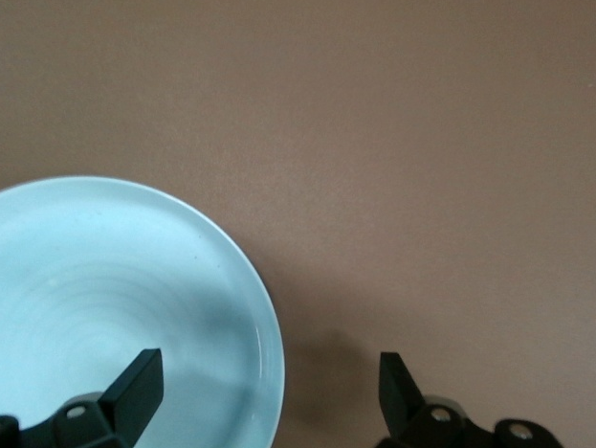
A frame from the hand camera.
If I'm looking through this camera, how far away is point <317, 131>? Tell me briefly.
Somewhere near 20.4 centimeters.
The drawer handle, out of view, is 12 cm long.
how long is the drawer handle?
12 cm.
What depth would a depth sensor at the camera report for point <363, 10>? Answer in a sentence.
I'd estimate 20.9 centimeters.
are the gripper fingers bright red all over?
No, they're black.
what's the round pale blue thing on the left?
A plate.
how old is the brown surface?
Can't tell its age from a photo.
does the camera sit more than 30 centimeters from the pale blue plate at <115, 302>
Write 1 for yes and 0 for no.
0
